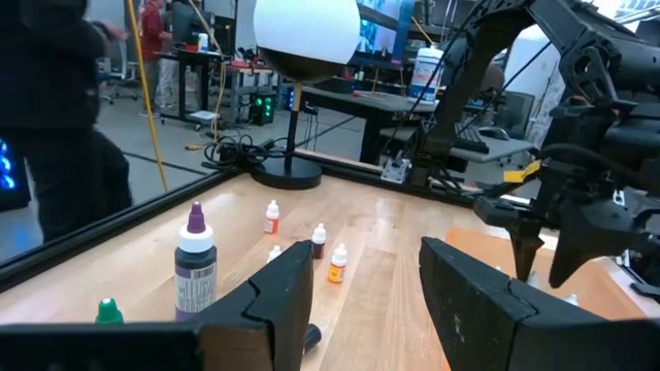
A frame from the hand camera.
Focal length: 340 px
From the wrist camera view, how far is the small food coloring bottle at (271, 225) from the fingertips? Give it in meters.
About 0.394 meters
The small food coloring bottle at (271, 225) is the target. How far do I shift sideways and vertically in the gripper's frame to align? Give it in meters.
Left 0.101 meters; down 0.161 meters
